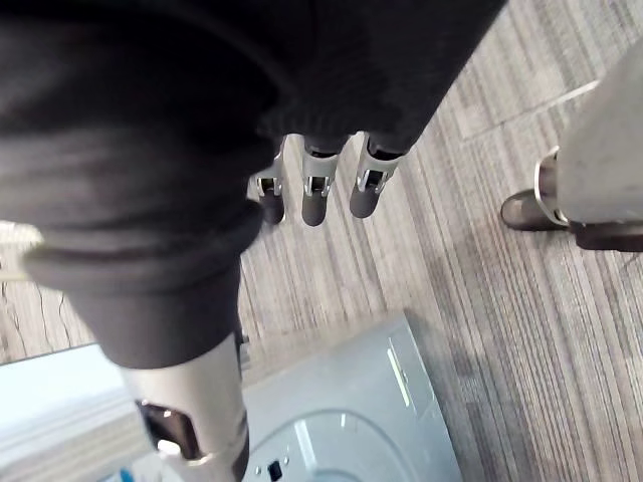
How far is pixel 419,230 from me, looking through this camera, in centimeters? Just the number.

58.2

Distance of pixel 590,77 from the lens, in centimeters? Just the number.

42.3

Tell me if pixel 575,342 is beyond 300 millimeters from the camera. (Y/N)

Y

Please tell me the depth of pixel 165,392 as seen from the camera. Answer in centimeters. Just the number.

6.0

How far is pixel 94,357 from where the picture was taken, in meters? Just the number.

0.645

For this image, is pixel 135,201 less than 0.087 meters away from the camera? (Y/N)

Y

